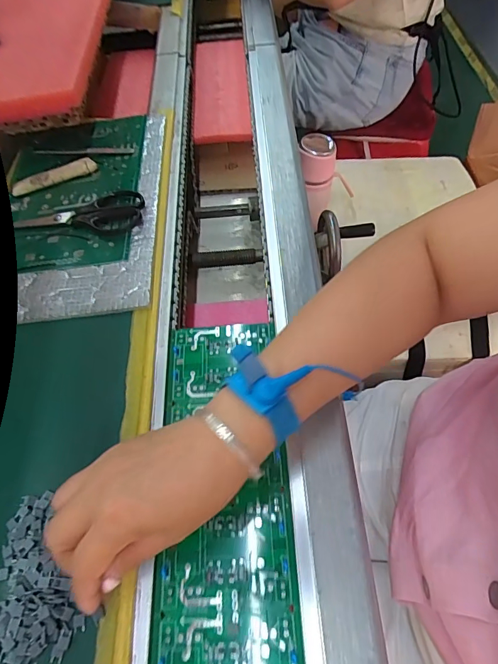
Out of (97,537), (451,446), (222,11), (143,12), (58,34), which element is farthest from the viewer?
(222,11)

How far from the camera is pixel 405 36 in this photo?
0.830 meters

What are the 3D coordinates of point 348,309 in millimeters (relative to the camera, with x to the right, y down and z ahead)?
(68, -15, 283)

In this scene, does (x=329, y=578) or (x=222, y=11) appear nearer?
(x=329, y=578)

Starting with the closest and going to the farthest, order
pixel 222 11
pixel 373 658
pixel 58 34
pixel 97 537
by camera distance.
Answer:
pixel 97 537 < pixel 373 658 < pixel 58 34 < pixel 222 11

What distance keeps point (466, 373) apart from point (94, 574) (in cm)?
37.3

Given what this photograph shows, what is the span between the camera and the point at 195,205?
0.579m

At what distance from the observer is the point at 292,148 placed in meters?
0.500

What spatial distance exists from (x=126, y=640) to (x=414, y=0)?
3.330 ft

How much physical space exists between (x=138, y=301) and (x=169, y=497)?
0.669 ft

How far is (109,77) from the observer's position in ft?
2.235

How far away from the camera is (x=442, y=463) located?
1.156 feet

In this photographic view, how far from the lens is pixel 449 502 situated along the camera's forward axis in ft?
1.063

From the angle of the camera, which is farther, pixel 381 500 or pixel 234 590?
pixel 381 500

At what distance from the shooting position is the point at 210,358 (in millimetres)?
366

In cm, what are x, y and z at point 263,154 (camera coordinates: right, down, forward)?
(1.8, -21.1, 49.5)

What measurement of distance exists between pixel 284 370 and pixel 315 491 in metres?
0.100

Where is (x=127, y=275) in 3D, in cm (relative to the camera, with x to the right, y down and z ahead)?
(-11.5, -5.4, 39.6)

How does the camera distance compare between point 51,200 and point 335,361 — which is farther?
point 51,200

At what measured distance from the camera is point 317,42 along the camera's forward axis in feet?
2.891

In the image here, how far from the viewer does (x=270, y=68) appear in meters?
0.597

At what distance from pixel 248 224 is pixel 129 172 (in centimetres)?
17.6

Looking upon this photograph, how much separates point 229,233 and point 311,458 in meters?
0.377
